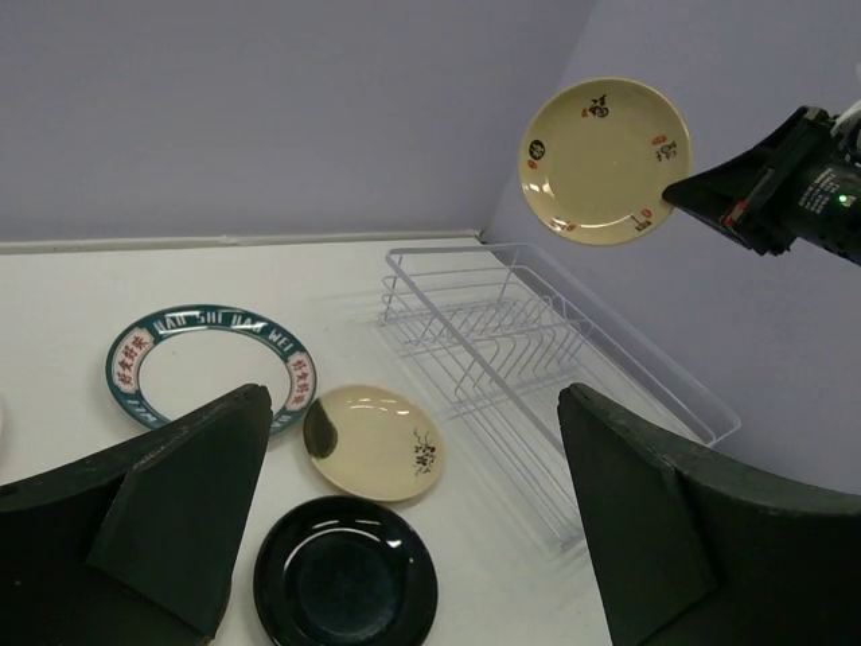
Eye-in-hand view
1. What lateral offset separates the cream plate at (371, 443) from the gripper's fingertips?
Left by 5.9 centimeters
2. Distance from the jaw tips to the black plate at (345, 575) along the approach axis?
3.4 centimeters
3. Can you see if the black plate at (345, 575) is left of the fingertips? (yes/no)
Yes
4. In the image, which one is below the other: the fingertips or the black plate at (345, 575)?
The black plate at (345, 575)
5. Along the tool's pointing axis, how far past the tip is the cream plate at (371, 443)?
17.6 centimeters
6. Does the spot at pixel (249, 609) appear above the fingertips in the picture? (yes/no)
No
